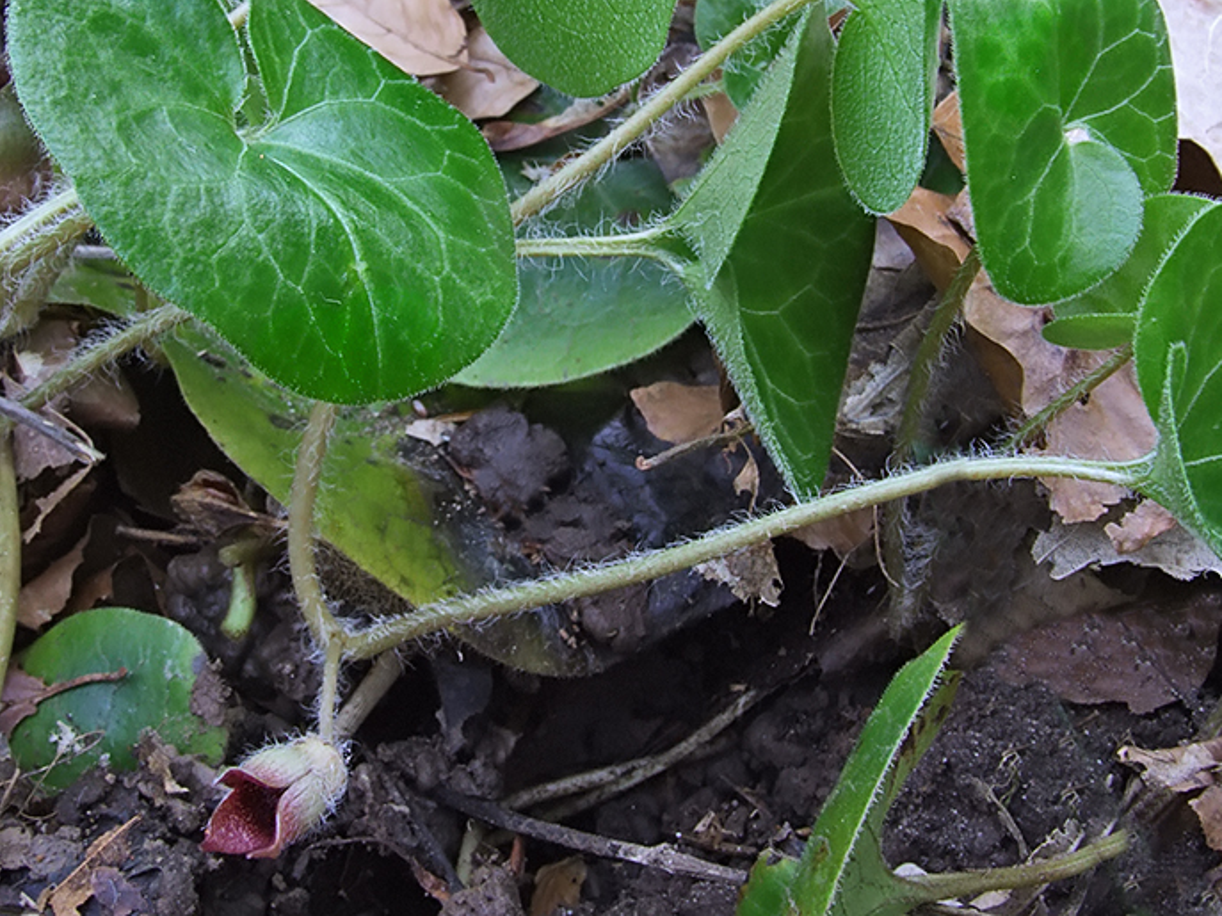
distance from camera to the small stick near (589, 842):
159 mm.
depth of the glossy green leaf near (276, 198):
121 mm.
camera-to-green stem near (712, 545) distance:
142 mm.
camera-nearest of the spot at (75, 139) and the spot at (1057, 251):
The spot at (75, 139).
